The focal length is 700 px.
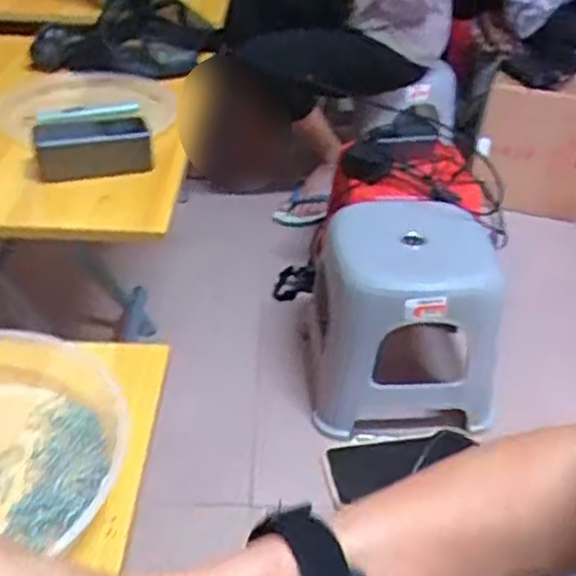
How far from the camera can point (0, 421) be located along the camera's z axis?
51.3 cm

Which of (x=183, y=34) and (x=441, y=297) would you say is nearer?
(x=441, y=297)

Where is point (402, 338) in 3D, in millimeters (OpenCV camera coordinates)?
(204, 90, 1237)

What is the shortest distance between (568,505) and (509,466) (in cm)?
2.9

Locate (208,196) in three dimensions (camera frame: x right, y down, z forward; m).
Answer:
(-0.195, -0.225, 1.727)

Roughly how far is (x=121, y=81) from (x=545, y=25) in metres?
1.361

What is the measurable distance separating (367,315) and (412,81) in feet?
2.959

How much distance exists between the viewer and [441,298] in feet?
3.313

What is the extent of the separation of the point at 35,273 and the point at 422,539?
3.940 feet

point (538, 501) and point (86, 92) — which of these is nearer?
point (538, 501)

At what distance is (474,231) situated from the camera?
3.777 feet

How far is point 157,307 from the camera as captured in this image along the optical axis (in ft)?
4.398

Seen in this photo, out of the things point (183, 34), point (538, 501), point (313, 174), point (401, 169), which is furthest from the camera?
point (313, 174)

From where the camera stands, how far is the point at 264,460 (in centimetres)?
115.0

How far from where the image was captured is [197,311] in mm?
1379

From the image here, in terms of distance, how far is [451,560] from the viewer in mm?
287

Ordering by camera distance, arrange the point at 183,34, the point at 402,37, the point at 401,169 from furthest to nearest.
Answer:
the point at 402,37 → the point at 401,169 → the point at 183,34

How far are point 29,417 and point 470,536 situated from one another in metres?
0.353

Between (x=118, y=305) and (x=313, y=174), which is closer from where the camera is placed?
(x=118, y=305)

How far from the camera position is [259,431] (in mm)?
1179

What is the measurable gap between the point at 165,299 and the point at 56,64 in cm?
46.9

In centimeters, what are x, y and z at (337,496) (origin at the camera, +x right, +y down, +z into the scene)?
(4.9, 20.6, 68.7)

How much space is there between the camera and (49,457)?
1.609 ft
